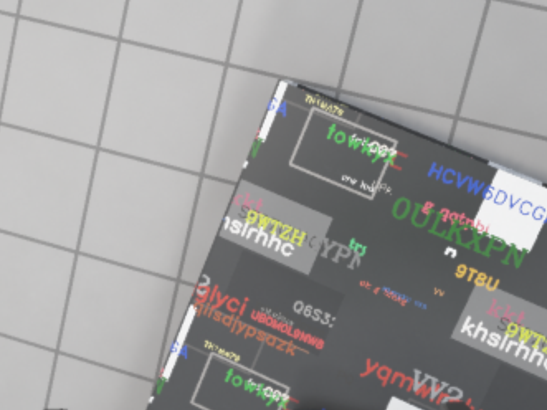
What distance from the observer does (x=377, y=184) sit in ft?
0.83

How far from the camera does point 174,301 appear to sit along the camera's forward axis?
0.30 m

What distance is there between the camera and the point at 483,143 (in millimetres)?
274

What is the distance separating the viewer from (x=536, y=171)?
273 mm

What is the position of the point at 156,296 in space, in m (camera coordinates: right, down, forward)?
(-0.041, 0.032, 0.297)

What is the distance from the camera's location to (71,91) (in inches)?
11.48

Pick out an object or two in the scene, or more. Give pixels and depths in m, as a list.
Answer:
- book [405,313]: 0.258 m

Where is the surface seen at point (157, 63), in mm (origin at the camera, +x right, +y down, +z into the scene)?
(-39, -47, 286)

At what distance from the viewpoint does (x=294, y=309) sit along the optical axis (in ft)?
0.86

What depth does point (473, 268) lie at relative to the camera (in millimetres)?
253

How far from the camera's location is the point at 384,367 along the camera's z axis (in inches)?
10.27
